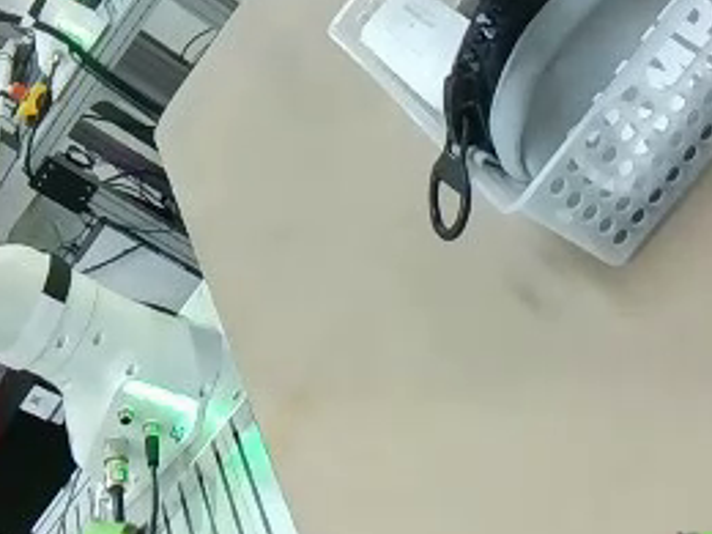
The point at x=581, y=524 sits 40.7 cm from the camera.
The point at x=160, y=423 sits 94.8 cm from the camera.
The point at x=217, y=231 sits 89.4 cm from the camera.
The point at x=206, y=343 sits 98.5 cm from the camera.
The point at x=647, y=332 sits 42.5 cm from the camera.
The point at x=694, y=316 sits 40.5 cm from the camera.
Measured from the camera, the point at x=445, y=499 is 49.4 cm away.
